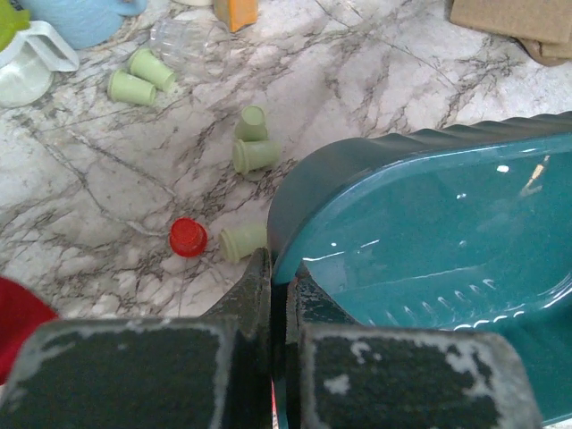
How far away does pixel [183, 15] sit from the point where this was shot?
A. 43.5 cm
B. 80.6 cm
A
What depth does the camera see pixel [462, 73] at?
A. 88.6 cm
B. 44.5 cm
B
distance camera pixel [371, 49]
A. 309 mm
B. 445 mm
B
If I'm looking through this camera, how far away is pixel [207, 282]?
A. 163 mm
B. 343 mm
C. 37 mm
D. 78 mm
B
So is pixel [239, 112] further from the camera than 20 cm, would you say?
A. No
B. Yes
B
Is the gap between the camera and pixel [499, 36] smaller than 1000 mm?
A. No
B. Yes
B
